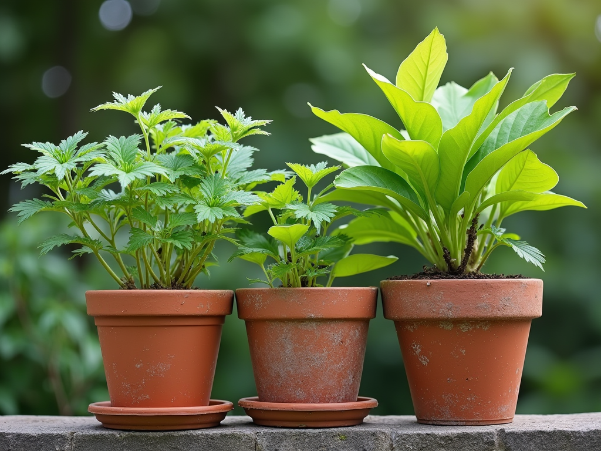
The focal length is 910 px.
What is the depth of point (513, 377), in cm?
89.2
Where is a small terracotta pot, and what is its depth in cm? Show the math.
Location: (463, 344)
Opposite edges: (456, 280), (472, 423)
Apparent span = √((472 − 456)² + (423 − 280)²) = 144 px
Actual span ≈ 14.0 cm
Depth = focal length × actual span / apparent span = 910 × 14.0 / 144 = 88.5 cm
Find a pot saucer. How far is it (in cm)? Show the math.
Location: (161, 416)
Opposite edges: (90, 412), (233, 407)
Apparent span = √((233 − 90)² + (412 − 407)²) = 143 px
Actual span ≈ 13.7 cm
Depth = focal length × actual span / apparent span = 910 × 13.7 / 143 = 87.2 cm
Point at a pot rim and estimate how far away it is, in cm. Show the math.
Location: (462, 299)
Opposite edges: (382, 300), (542, 299)
Apparent span = √((542 − 382)² + (300 − 299)²) = 160 px
Actual span ≈ 15.3 cm
Depth = focal length × actual span / apparent span = 910 × 15.3 / 160 = 87.0 cm
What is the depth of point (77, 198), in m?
0.89
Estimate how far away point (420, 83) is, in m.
0.94
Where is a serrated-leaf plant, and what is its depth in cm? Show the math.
Location: (149, 191)
Opposite edges: (12, 208), (283, 174)
Apparent span = √((283 − 12)² + (208 − 174)²) = 273 px
Actual span ≈ 26.6 cm
Depth = focal length × actual span / apparent span = 910 × 26.6 / 273 = 88.7 cm
